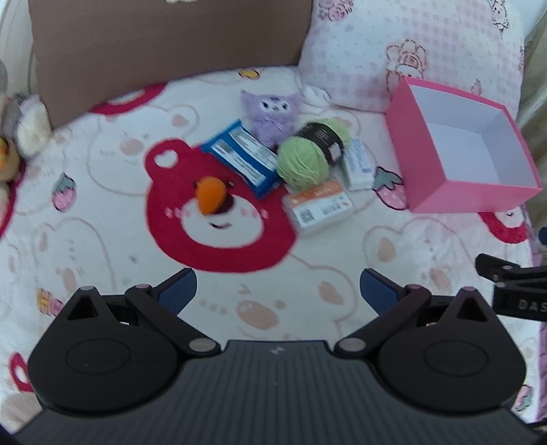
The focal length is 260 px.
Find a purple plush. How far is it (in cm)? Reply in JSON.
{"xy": [269, 116], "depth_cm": 38.6}
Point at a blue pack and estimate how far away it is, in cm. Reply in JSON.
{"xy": [242, 157], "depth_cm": 37.2}
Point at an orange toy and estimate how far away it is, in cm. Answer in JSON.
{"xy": [212, 195], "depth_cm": 34.2}
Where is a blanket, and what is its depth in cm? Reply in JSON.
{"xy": [102, 239], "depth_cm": 33.0}
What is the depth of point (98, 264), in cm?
31.3
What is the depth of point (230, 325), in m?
0.295
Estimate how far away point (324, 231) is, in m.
0.357
